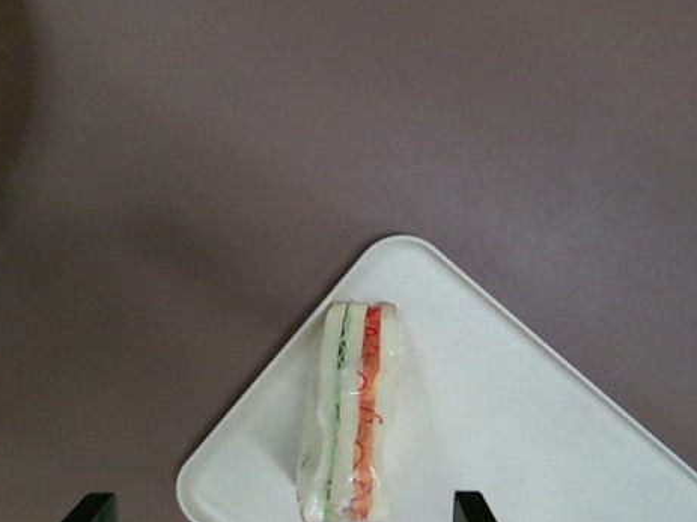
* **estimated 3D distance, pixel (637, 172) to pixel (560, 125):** 6 cm
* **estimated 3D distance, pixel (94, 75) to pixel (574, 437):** 42 cm
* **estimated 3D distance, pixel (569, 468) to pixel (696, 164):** 23 cm
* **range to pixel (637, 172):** 39 cm
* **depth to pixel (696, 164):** 39 cm
